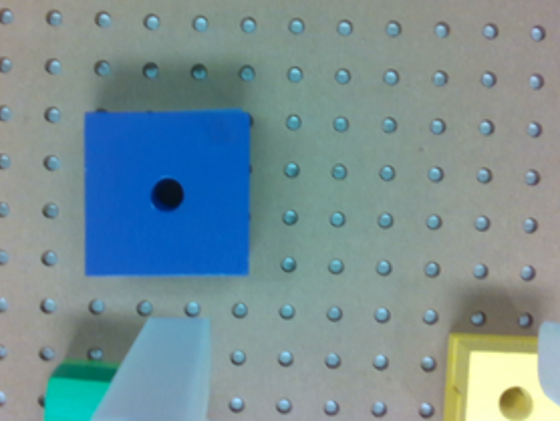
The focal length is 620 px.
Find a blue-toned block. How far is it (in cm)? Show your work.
Position in the image: (168, 174)
Edges: (85, 192), (248, 192)
Apparent span = 248 - 85 = 163 px
True span ≈ 7.9 cm
Distance = focal length * true span / apparent span = 620 * 7.9 / 163 = 30.0 cm
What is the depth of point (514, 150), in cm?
32.9
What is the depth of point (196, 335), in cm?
13.4
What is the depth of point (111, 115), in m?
0.30
